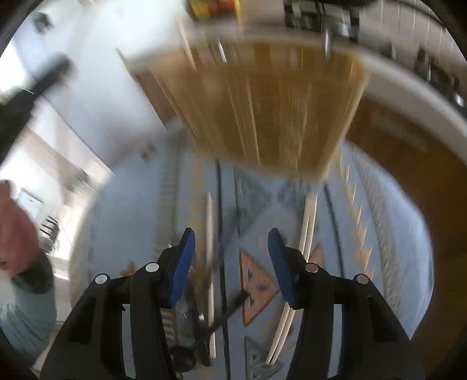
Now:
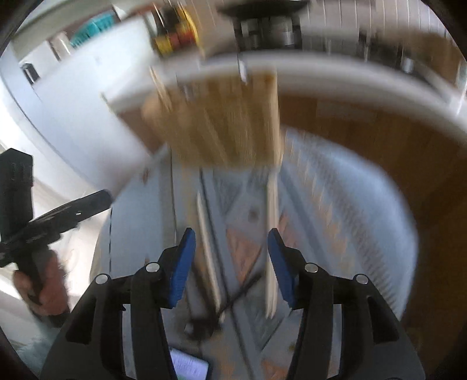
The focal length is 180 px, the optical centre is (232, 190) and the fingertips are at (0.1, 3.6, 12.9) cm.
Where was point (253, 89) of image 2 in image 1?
[330, 69]
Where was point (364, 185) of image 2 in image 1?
[408, 226]
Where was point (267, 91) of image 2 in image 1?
[357, 79]
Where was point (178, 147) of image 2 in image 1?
[196, 126]
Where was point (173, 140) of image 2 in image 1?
[191, 114]
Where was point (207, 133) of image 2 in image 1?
[241, 115]
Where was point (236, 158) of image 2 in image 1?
[275, 155]
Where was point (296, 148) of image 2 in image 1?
[346, 160]
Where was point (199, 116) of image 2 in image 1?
[234, 87]
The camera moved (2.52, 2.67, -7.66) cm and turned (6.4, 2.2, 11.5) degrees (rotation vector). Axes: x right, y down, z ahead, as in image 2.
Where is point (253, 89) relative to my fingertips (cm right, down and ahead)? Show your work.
Match in image 1: (330, 69)
Lens distortion: too large to triangulate
Depth ≈ 16.6 cm
Right of the camera ≈ 2.2 cm
Down from the camera ≈ -10.5 cm
From the fingertips = (right, down, depth) − fingertips = (2.2, -10.5, 16.6) − (0.1, 3.6, 12.9) = (2.1, -14.1, 3.7) cm
Between the fingers? no
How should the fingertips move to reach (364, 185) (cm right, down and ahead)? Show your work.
Match in image 1: (408, 226)
Lens distortion: too large to triangulate
Depth ≈ 22.6 cm
Right of the camera ≈ 20.6 cm
Down from the camera ≈ -0.8 cm
From the fingertips = (right, down, depth) − fingertips = (20.6, -0.8, 22.6) − (0.1, 3.6, 12.9) = (20.5, -4.4, 9.7) cm
Between the fingers? no
